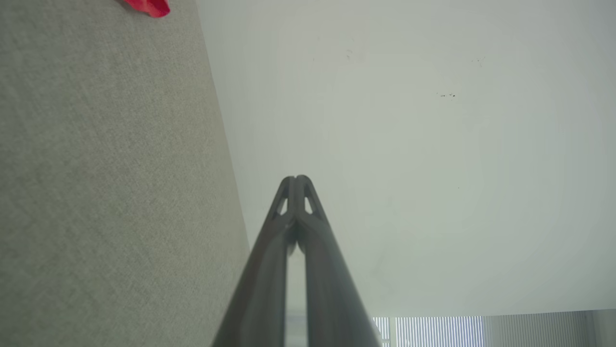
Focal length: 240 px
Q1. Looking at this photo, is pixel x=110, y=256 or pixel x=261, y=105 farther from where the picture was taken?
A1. pixel x=261, y=105

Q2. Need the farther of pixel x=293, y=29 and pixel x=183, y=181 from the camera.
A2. pixel x=293, y=29

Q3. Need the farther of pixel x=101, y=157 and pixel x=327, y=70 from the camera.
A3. pixel x=327, y=70

